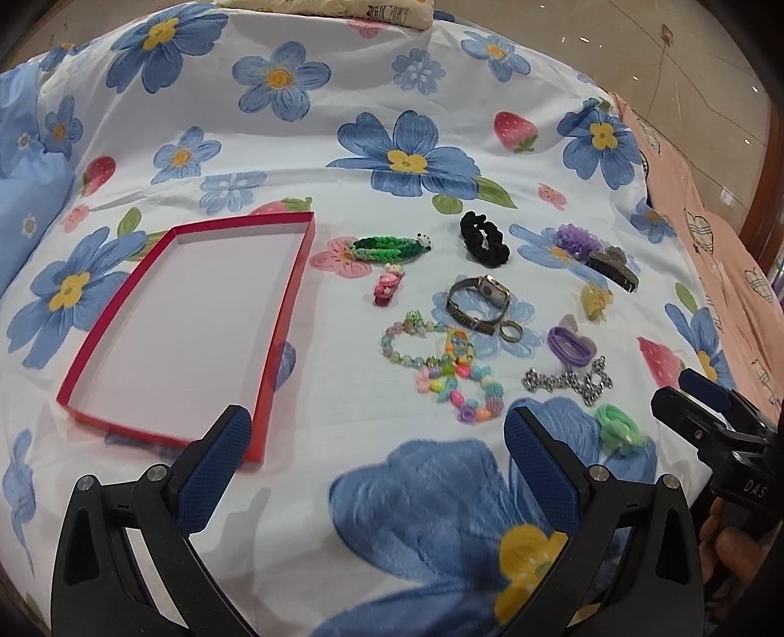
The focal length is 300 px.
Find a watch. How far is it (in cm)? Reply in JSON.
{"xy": [491, 290], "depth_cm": 28.7}
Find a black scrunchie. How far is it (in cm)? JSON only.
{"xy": [494, 255], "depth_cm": 32.0}
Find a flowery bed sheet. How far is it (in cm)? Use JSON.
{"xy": [387, 516], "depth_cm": 12.9}
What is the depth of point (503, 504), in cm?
14.4
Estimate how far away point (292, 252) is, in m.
0.33
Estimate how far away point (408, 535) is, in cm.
13.2
